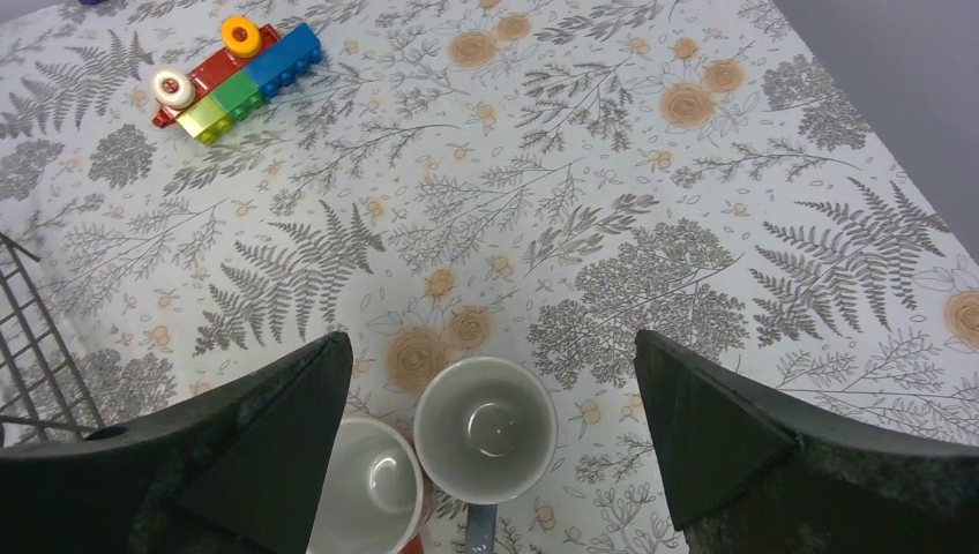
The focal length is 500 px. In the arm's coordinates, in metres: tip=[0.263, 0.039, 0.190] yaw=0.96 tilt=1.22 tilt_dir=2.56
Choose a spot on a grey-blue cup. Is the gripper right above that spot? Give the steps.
Grey-blue cup: at (484, 416)
Where the gripper would land: (517, 391)
Gap right in the picture ~ -0.027 m
Gap up in the picture ~ -0.005 m
Picture right, in the arm's axes = (cos(yaw), sin(yaw)) = (cos(0.96), sin(0.96)) = (0.574, 0.819)
Picture up, in the arm's axes = (-sin(yaw), cos(yaw)) = (-0.819, 0.574)
Move = gap right * picture right + gap up * picture up = -0.027 * (0.574, 0.819) + (-0.005) * (-0.819, 0.574) = (-0.011, -0.025) m
Target = tip + move = (0.263, 0.039) + (-0.011, -0.025) = (0.252, 0.014) m
Length of the move = sqrt((-0.011)**2 + (-0.025)**2) = 0.027 m
Lined up (within 0.02 m)? 0.027 >= 0.02, so no
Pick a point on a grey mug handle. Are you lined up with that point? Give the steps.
Grey mug handle: at (480, 519)
Where the gripper would land: (517, 391)
Gap right in the picture ~ -0.025 m
Gap up in the picture ~ -0.064 m
Picture right, in the arm's axes = (cos(yaw), sin(yaw)) = (cos(0.96), sin(0.96)) = (0.574, 0.819)
Picture up, in the arm's axes = (-sin(yaw), cos(yaw)) = (-0.819, 0.574)
Move = gap right * picture right + gap up * picture up = -0.025 * (0.574, 0.819) + (-0.064) * (-0.819, 0.574) = (0.038, -0.057) m
Target = tip + move = (0.263, 0.039) + (0.038, -0.057) = (0.301, -0.018) m
Length of the move = sqrt(0.038**2 + (-0.057)**2) = 0.069 m
Lined up (within 0.02 m)? 0.069 >= 0.02, so no
